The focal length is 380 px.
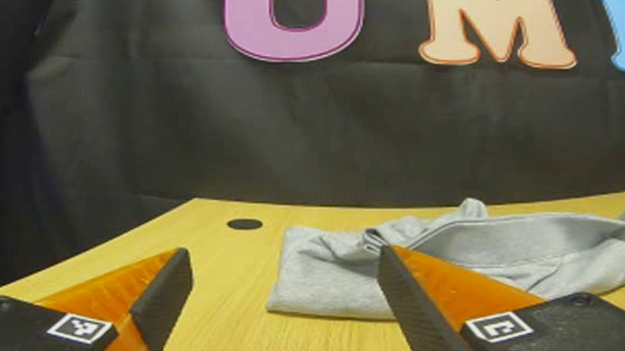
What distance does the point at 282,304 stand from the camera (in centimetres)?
34.9

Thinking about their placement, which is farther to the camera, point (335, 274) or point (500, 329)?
point (335, 274)

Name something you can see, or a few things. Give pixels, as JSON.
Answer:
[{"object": "soft grey sweatshirt-like garment", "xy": [477, 258]}]

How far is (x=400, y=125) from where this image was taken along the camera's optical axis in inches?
27.49

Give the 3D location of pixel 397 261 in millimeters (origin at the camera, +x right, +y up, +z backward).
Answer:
(32, -39, -138)

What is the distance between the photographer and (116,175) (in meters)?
0.702

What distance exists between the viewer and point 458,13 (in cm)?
64.7

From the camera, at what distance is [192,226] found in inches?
22.91

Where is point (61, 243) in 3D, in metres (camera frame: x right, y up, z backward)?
(-0.563, -0.203, -0.702)

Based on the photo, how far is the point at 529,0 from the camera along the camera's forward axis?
2.046 feet

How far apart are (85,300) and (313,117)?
25.15 inches

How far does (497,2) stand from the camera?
25.09 inches

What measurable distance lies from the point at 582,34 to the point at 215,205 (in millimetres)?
886

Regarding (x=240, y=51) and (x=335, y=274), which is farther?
(x=240, y=51)

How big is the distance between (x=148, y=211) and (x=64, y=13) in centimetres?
53.6

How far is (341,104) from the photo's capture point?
27.57 inches

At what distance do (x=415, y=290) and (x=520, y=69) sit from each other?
719 mm

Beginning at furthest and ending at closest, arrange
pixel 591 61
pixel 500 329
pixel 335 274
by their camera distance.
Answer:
1. pixel 591 61
2. pixel 335 274
3. pixel 500 329
